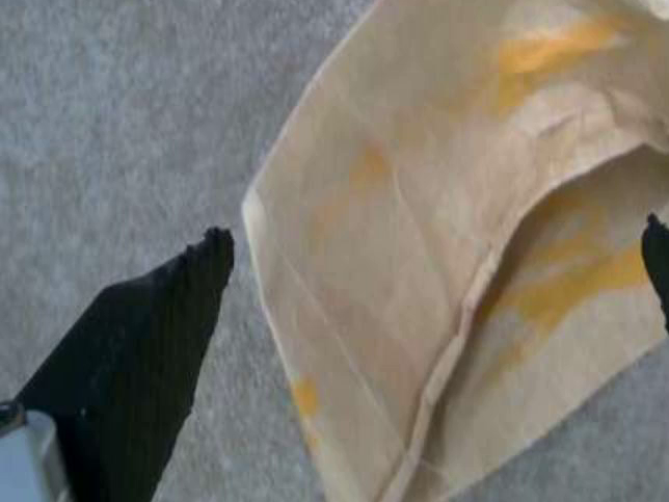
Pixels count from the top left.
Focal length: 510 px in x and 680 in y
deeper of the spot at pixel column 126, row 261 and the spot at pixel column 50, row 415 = the spot at pixel column 126, row 261
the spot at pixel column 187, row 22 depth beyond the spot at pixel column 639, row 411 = 108 mm
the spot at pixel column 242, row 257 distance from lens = 251 mm
